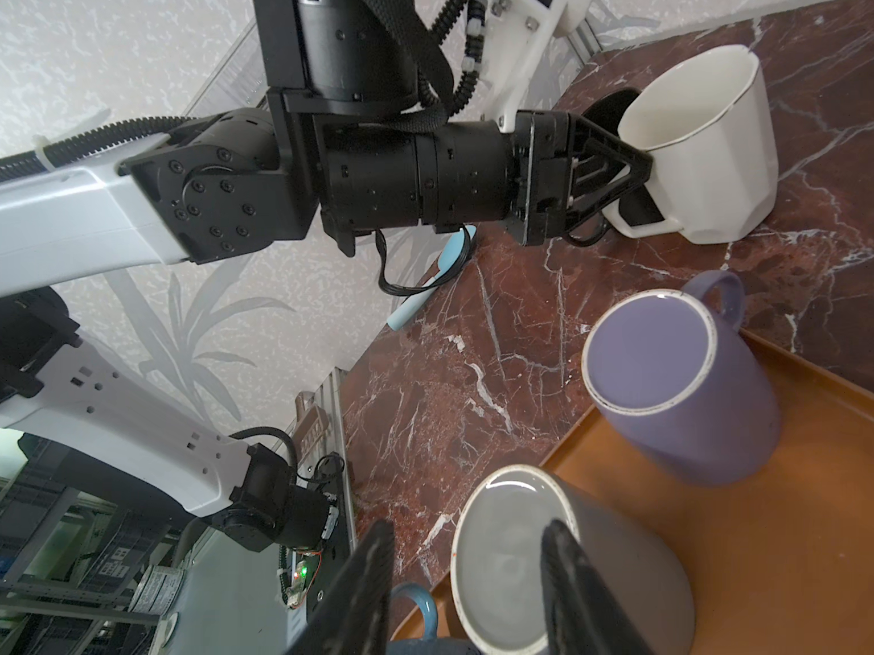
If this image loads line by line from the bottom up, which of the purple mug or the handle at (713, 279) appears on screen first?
The purple mug.
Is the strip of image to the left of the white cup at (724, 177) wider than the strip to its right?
Yes.
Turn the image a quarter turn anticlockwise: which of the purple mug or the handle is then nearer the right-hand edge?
The purple mug.
